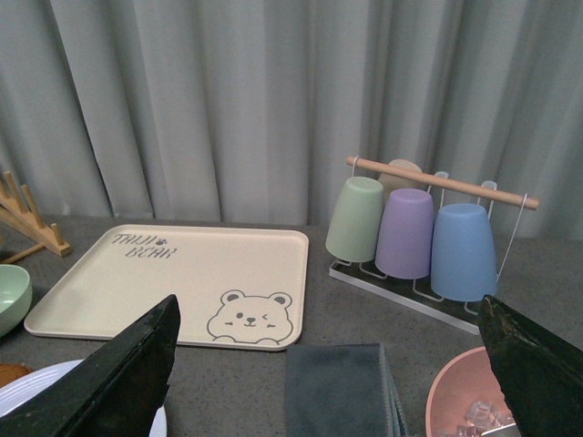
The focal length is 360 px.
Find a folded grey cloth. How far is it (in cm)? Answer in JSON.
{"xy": [332, 391], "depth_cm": 39.5}
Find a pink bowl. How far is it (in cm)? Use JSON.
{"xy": [470, 401], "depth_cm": 34.6}
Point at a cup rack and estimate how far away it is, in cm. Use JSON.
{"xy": [393, 289], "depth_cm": 53.4}
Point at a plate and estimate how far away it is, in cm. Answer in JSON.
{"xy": [26, 387], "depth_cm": 37.8}
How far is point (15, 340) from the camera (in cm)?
46.9
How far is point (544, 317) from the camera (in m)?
0.50
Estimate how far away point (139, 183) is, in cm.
71.1
